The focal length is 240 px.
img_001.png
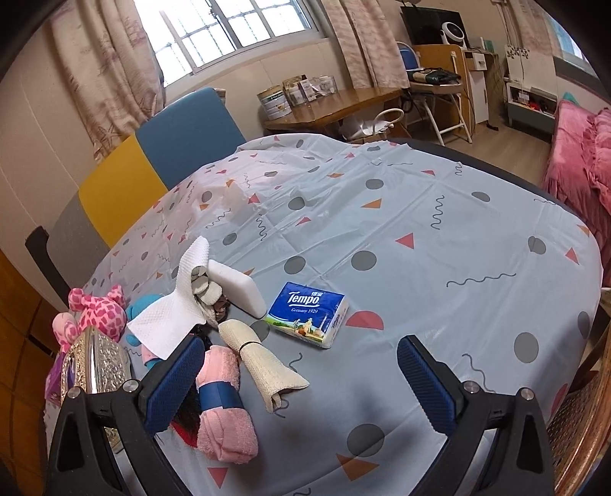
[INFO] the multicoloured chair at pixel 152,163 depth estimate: 735 millimeters.
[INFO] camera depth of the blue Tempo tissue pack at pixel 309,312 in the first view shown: 226 millimeters.
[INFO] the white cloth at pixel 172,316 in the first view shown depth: 283 millimeters.
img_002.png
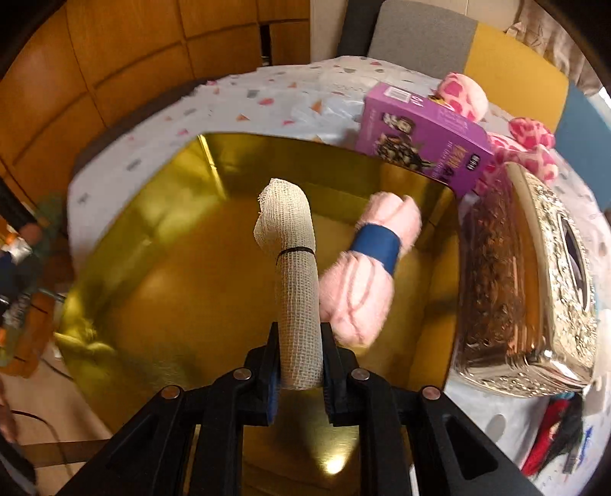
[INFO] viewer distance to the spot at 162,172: 200 millimeters.
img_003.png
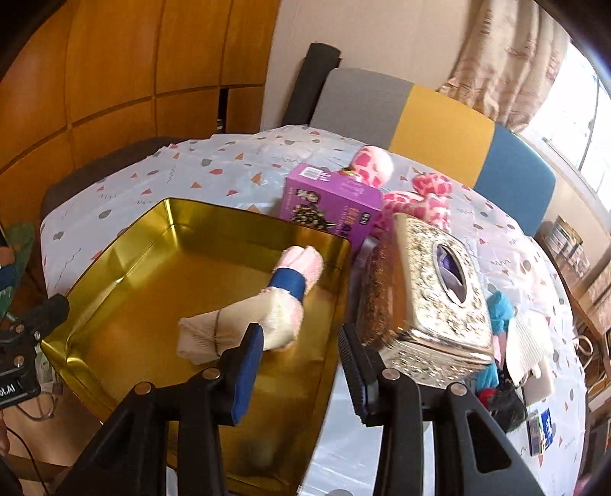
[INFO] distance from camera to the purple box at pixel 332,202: 266 millimeters.
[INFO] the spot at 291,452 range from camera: 155 millimeters.
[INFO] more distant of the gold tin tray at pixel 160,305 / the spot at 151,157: The spot at 151,157.
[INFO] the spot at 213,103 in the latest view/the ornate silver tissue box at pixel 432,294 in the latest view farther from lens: The spot at 213,103 in the latest view.
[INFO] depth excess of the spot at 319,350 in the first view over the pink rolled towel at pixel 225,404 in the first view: 41 millimeters.
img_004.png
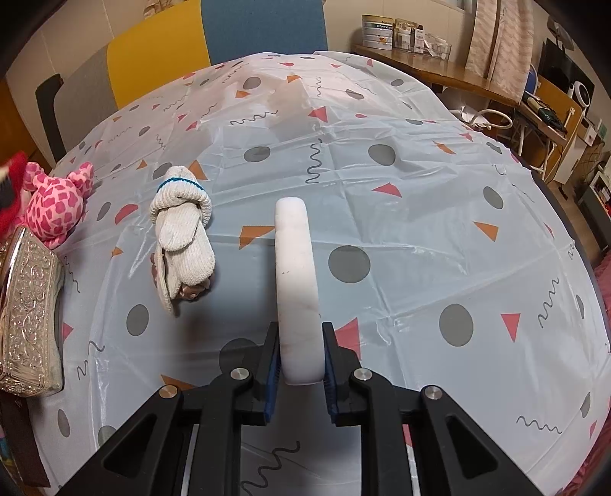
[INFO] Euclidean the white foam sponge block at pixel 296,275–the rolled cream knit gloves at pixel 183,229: 92 millimeters.
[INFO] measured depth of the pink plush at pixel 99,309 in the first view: 324 millimeters.
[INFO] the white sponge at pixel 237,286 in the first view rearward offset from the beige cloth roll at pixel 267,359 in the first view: 55 millimeters.
